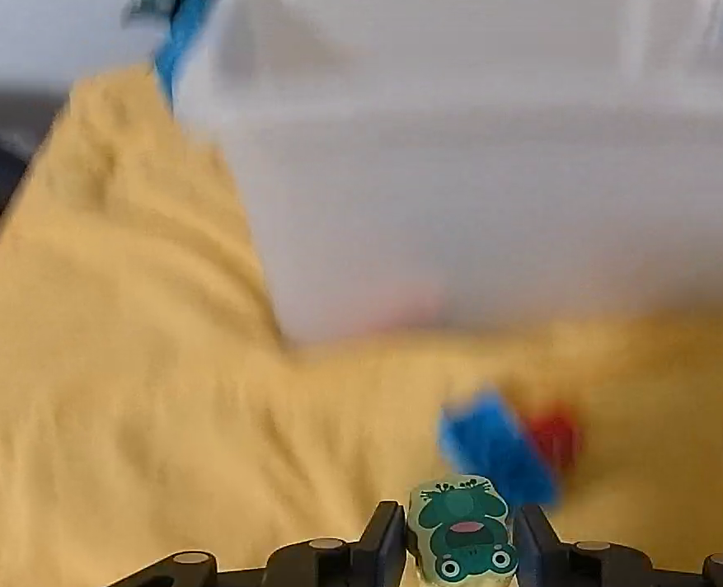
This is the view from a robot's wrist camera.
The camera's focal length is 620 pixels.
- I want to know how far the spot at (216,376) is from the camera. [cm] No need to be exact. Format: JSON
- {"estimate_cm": 25}
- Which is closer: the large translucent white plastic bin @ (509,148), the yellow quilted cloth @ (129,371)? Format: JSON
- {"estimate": "large translucent white plastic bin"}
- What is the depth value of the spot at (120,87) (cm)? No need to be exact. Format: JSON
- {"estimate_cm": 44}
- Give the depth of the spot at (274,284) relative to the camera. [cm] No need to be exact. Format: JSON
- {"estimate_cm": 24}
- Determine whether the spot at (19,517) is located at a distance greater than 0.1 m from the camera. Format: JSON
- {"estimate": true}
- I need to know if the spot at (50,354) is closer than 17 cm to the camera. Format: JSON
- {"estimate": false}
